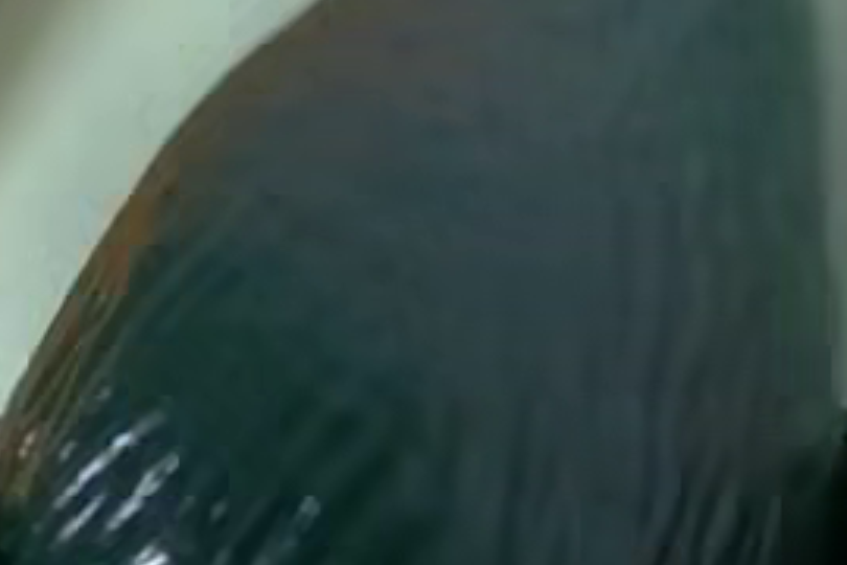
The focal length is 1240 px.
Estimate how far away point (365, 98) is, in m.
0.079
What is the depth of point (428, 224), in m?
0.072
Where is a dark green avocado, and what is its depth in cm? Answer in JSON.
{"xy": [415, 453], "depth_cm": 6.6}
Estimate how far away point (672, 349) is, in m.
0.071
